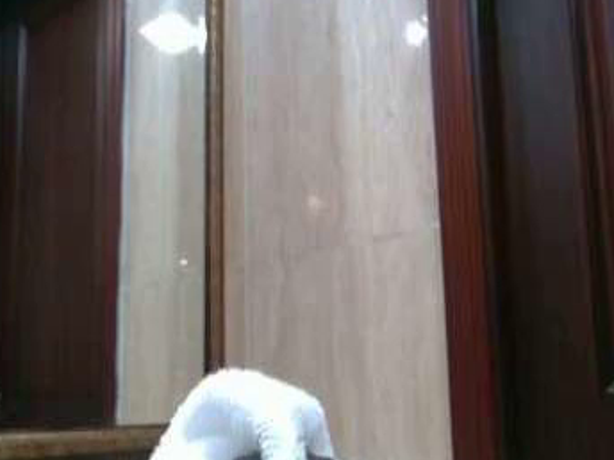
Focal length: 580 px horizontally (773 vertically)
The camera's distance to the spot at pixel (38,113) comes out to 1622 millimeters.
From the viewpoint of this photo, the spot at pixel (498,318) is 868 millimeters away.
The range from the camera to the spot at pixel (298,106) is 1121 millimeters.
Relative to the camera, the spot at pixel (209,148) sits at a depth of 1021 millimeters.
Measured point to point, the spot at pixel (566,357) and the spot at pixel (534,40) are 389 millimeters apart.
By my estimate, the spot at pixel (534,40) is 1008 millimeters from the camera.
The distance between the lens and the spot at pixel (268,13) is 1194 millimeters.
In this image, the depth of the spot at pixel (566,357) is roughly 908 millimeters.
